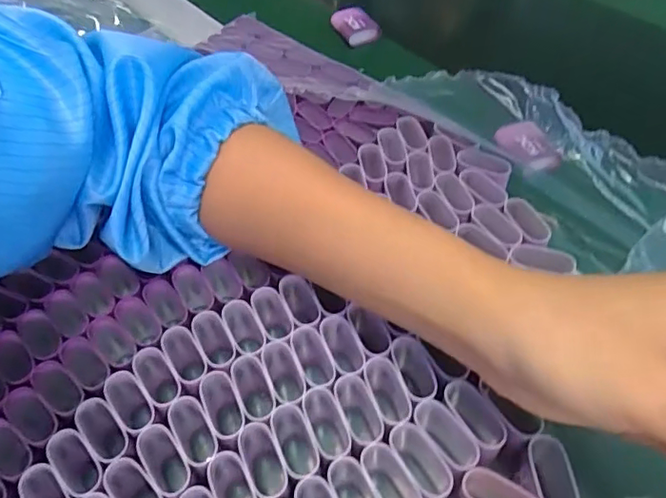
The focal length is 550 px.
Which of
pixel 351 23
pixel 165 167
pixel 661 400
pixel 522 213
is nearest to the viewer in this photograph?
pixel 661 400

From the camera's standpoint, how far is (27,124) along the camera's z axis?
22.5cm

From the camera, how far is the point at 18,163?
22.2 cm

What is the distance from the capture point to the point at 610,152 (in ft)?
1.070

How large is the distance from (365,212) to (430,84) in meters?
0.124

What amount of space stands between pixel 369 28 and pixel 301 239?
34.3 centimetres

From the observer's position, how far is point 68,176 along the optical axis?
243mm

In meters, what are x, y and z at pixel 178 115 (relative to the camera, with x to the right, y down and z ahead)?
(-0.073, -0.063, 0.261)

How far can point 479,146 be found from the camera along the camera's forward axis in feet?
1.178

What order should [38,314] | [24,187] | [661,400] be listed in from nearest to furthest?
1. [661,400]
2. [24,187]
3. [38,314]

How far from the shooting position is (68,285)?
30.7 cm

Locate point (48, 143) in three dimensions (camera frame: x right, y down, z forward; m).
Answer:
(-0.118, -0.044, 0.230)

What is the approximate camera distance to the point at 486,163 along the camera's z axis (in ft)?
1.159

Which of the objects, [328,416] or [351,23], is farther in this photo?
[351,23]

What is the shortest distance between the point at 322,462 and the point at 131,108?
0.613 feet

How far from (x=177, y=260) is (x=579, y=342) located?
214mm

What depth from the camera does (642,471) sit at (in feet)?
0.816

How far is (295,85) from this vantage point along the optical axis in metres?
0.393

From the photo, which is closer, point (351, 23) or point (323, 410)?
point (323, 410)

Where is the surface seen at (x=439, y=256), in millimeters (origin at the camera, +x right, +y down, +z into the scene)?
(41, 3, 215)

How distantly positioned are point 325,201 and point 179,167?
7.8 centimetres

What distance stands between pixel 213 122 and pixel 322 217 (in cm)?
7.8

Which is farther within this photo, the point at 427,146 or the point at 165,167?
the point at 427,146
